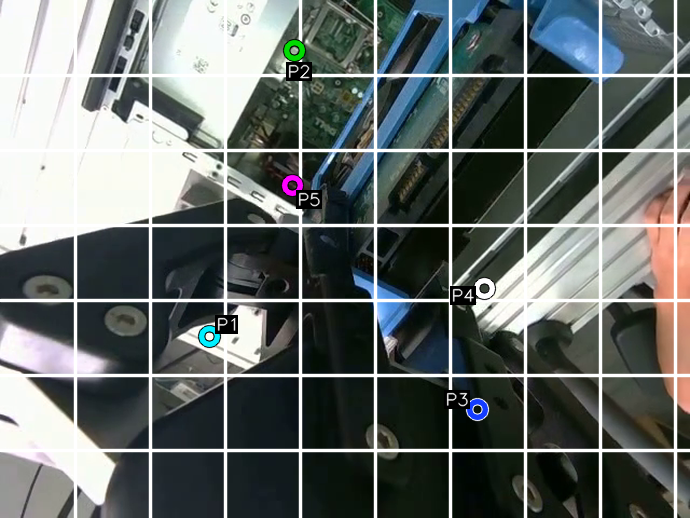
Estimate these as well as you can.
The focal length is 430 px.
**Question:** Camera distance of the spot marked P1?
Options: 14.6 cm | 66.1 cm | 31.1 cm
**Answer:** 66.1 cm

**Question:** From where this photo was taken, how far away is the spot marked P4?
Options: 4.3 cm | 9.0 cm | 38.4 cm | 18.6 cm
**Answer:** 38.4 cm

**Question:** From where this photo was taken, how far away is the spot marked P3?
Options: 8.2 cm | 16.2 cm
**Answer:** 8.2 cm

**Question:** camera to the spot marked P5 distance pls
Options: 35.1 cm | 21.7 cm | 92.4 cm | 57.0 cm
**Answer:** 35.1 cm

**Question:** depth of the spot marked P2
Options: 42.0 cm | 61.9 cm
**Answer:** 42.0 cm

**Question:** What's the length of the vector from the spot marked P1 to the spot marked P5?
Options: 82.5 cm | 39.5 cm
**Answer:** 39.5 cm

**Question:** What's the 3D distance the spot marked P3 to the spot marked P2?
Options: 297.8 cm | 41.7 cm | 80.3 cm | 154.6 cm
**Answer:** 41.7 cm

